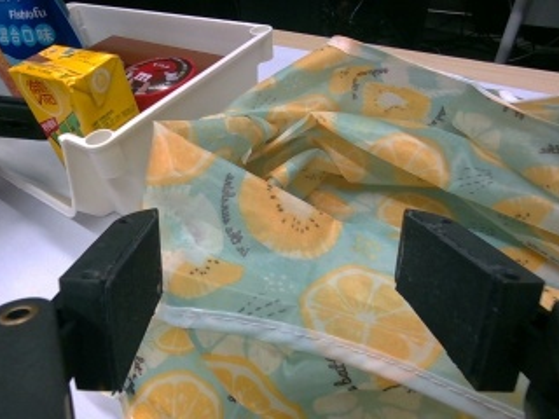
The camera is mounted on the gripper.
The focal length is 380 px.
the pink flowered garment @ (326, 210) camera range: Not in this picture
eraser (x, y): Not found
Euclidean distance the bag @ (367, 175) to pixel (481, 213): 0.069 m
